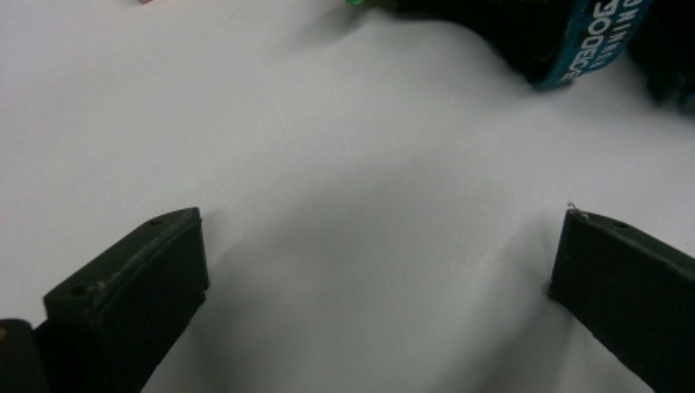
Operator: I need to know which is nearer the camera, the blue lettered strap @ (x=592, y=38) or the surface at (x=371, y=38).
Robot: the blue lettered strap @ (x=592, y=38)
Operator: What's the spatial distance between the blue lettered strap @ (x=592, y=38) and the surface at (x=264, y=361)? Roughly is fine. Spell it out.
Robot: thirteen centimetres
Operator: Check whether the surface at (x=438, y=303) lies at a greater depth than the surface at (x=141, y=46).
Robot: no
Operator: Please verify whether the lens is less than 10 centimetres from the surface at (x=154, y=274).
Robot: yes
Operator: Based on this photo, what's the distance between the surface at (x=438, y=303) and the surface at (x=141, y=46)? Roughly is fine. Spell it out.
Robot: fifteen centimetres
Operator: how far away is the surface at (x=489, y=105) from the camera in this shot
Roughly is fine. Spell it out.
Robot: thirteen centimetres
